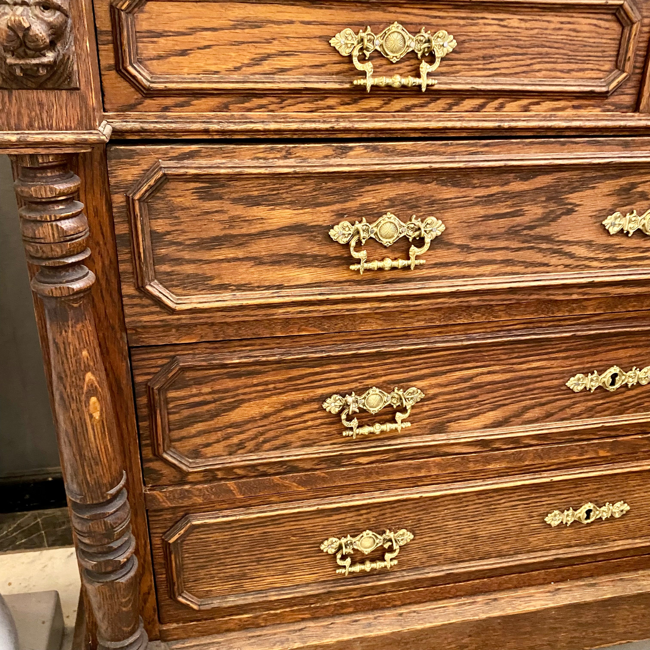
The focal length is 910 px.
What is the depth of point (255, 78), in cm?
102.1
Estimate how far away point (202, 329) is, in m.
1.115
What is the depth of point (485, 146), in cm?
109.8
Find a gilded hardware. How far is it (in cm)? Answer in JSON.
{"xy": [393, 52], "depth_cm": 103.9}
